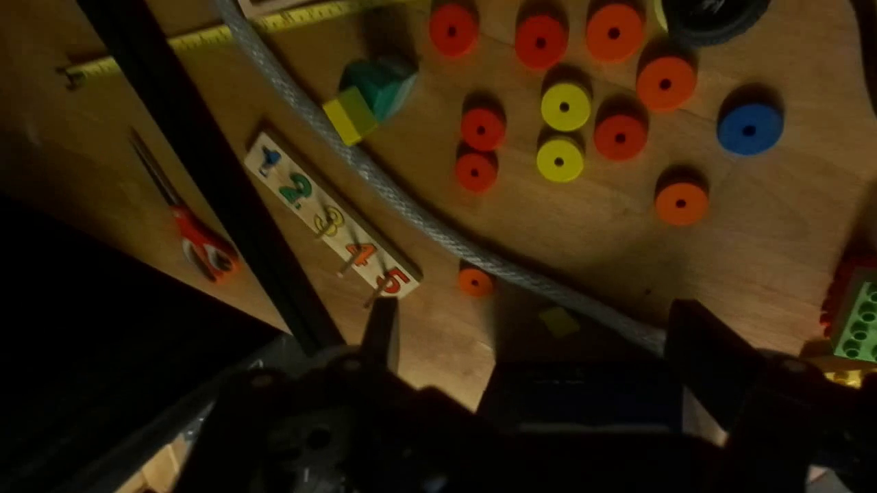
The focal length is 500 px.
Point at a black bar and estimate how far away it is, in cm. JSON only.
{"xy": [219, 178], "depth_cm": 54.0}
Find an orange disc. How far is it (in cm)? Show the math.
Position in the image: (468, 287)
Opposite edges: (458, 282), (492, 282)
Size in the image = 492 - 458 = 34 px
Real size ≈ 3.5 cm
Depth = focal length * real size / size in the image = 500 * 3.5 / 34 = 51.5 cm
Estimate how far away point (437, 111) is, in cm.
41.6
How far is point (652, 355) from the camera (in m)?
0.475
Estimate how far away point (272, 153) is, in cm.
50.2
